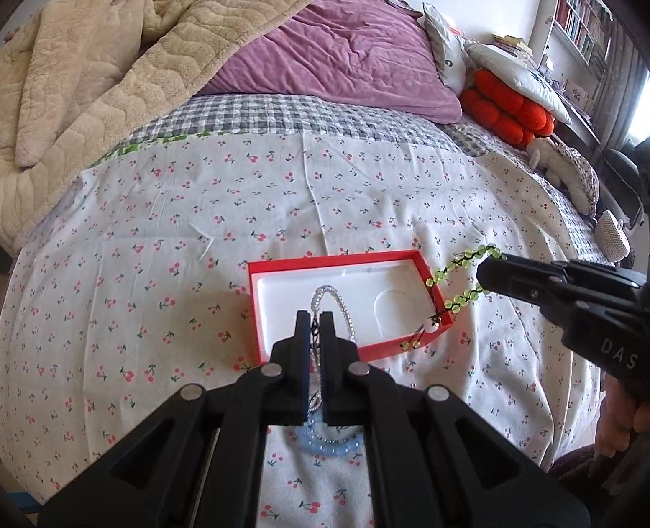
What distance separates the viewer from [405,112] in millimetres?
609

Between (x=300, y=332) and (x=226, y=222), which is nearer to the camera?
(x=300, y=332)

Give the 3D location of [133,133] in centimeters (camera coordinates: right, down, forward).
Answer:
(-35.0, -23.8, 32.9)

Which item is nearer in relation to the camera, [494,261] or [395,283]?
[494,261]

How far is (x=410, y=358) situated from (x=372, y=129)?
42.1 centimetres

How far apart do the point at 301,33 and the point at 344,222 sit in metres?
0.548

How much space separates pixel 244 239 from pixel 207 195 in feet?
0.292

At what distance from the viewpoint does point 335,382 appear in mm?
76

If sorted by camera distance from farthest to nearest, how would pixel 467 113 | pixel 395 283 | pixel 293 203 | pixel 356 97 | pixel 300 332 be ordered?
pixel 467 113, pixel 356 97, pixel 293 203, pixel 395 283, pixel 300 332

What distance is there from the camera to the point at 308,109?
44.8cm

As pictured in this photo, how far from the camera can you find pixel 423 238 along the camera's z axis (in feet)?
1.144

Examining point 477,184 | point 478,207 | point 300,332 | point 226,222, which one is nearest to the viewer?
point 300,332

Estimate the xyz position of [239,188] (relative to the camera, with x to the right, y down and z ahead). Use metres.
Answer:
(-0.117, -0.104, 0.332)

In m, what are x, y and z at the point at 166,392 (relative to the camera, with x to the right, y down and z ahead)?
(-0.140, 0.117, 0.177)

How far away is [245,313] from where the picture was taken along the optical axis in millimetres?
243

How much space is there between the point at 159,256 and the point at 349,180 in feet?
0.988

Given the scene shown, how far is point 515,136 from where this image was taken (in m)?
0.665

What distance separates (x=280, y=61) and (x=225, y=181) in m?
0.377

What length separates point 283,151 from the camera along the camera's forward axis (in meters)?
0.372

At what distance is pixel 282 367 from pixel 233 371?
152 millimetres

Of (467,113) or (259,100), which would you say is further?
(467,113)

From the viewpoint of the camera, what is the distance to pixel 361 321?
8.96 inches

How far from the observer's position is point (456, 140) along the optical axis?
61.5 centimetres
